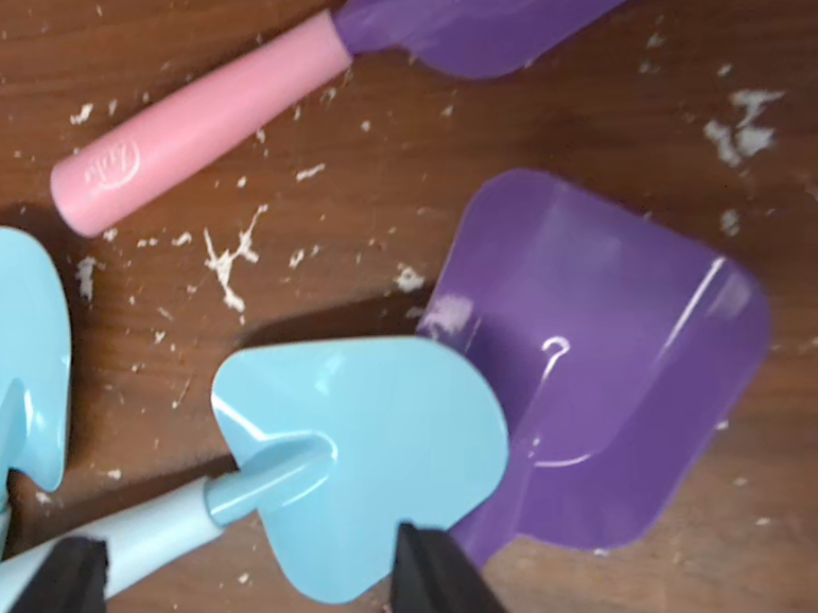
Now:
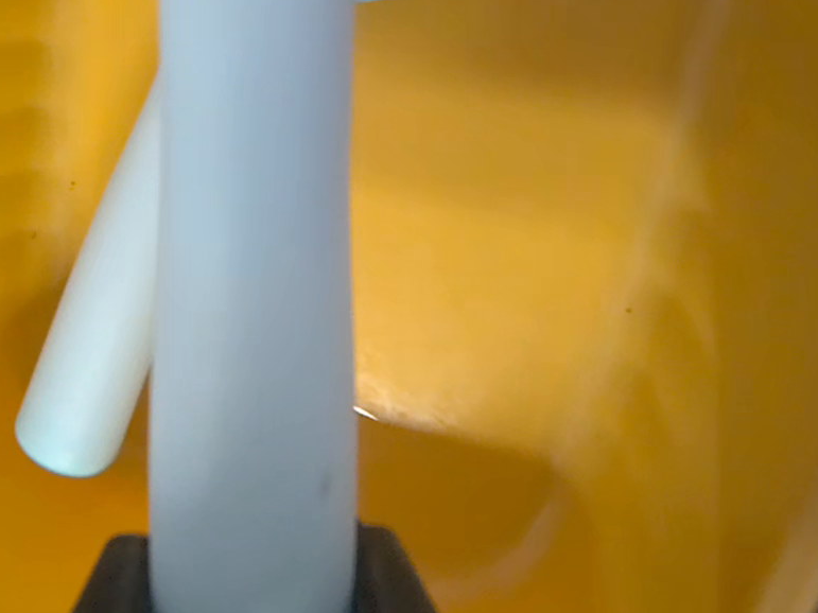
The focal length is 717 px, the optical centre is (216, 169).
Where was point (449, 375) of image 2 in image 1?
out of view
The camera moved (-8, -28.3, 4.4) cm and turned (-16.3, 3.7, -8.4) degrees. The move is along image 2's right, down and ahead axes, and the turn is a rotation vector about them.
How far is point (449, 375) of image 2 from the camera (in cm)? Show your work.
Same point in image 1: out of view, so can't triangulate
Depth by eye ≈ 15.7 cm
